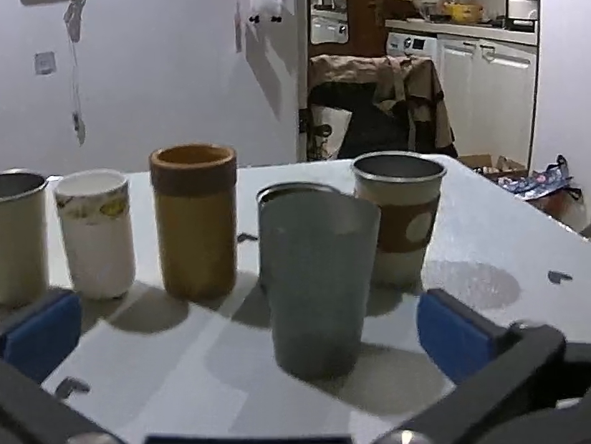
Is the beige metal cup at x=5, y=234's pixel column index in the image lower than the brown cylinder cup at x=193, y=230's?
yes
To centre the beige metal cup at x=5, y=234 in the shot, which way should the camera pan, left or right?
left
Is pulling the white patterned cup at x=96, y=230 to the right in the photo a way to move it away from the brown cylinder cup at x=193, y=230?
no
